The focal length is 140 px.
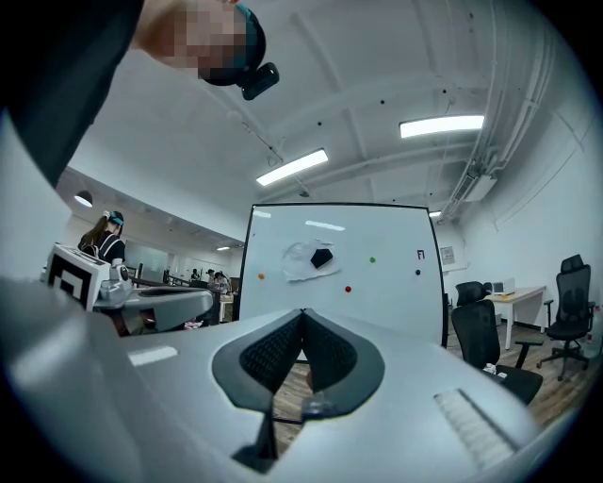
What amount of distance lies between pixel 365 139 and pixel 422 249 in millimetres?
2448

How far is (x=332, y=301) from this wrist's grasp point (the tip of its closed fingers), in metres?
0.645

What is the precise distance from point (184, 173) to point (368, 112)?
3842mm

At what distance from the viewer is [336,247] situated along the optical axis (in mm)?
766

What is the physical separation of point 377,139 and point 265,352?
3.132m

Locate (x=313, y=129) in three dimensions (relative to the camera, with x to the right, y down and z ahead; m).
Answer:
(0.169, -1.938, 2.157)

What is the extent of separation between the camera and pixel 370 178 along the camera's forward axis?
9.537 ft

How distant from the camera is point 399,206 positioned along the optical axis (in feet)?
2.669

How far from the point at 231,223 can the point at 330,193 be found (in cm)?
288.4

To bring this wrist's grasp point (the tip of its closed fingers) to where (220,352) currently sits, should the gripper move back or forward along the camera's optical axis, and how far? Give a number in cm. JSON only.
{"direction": "back", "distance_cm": 6.4}

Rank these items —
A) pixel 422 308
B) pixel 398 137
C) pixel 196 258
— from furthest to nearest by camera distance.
pixel 196 258, pixel 398 137, pixel 422 308

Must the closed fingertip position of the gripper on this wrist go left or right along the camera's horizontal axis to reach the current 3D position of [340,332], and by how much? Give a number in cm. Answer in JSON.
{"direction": "right", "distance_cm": 2.6}

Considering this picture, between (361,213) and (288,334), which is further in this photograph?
(361,213)

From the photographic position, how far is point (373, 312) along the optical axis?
24.92 inches

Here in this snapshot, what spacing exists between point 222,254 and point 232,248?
423 millimetres

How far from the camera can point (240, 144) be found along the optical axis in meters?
2.449

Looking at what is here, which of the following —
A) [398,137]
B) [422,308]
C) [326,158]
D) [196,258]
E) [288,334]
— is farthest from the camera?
[196,258]

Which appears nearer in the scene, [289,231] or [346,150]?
[289,231]

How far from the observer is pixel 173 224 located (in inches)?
138.21

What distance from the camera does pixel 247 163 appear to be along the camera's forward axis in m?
2.935

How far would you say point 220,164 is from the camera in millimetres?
2906

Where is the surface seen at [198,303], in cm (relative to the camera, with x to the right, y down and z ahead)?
(-12.2, 7.4, 13.3)

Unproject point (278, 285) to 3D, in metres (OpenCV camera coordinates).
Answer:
(-0.134, 0.247, 0.726)

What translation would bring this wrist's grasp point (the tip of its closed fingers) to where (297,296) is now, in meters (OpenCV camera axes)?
(-0.026, 0.244, 0.593)

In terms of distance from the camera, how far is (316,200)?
12.773ft

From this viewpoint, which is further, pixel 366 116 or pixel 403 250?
pixel 366 116

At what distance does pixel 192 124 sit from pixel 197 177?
1.242 m
